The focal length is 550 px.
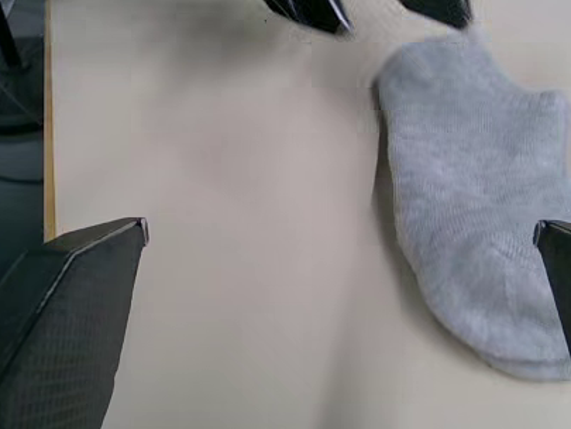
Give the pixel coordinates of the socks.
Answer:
(481,201)

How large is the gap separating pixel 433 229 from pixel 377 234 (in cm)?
2.2

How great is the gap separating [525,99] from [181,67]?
0.178 m

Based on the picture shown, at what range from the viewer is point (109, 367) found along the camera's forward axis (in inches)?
3.32

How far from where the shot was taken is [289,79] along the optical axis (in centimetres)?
28.2

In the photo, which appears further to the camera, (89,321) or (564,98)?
(564,98)

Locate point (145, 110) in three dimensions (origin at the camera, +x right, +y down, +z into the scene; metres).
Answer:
(-0.066, -0.049, 0.264)

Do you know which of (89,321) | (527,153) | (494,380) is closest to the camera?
(89,321)

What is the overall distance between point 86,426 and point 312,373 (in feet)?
0.373

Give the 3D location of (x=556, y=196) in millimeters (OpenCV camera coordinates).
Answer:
(115, -7, 227)

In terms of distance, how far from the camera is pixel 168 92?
273 mm

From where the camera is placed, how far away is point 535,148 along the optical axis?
0.251 meters

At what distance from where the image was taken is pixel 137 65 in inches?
11.28

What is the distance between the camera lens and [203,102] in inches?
10.58

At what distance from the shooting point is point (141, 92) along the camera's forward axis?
0.272 metres

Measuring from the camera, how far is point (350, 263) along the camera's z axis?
208mm

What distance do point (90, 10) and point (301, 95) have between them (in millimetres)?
139

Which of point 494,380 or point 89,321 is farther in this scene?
point 494,380
